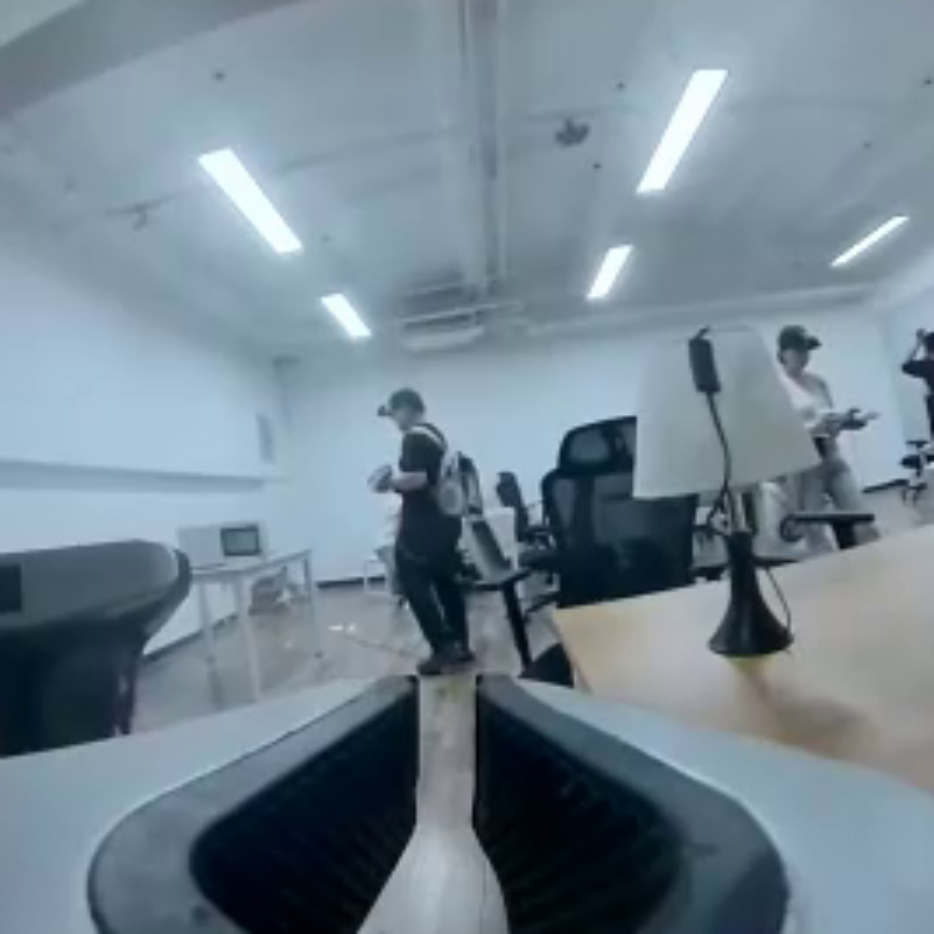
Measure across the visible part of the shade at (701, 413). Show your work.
Physical span ≈ 16.4 cm
Edges: (638, 427), (785, 395)
Span in the image = √((785 - 638)² + (427 - 395)²) = 150 px
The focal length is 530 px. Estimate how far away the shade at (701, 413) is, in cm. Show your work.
Distance = focal length · physical span / span in the image = 530 · 16.4 / 150 = 57.9 cm
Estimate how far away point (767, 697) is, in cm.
41.4
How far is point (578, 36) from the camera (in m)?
2.816
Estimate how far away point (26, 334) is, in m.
2.831
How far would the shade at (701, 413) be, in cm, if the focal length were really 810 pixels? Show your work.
Distance = focal length · physical span / span in the image = 810 · 16.4 / 150 = 88.6 cm
